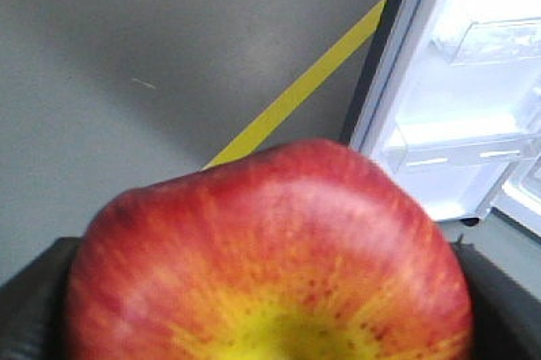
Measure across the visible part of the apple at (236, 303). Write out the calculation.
Physical size ≈ 6.0 cm
Endpoints: (66, 303), (469, 303)
Apparent size = 469 − 66 = 403 px
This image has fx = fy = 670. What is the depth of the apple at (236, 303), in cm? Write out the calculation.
Depth = focal length × physical size ÷ apparent size = 670 × 6.0 ÷ 403 = 10.0 cm
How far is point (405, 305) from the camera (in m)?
0.10
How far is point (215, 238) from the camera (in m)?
0.10
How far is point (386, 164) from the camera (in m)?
1.15
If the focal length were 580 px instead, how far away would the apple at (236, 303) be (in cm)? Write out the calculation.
Depth = focal length × physical size ÷ apparent size = 580 × 6.0 ÷ 403 = 8.6 cm
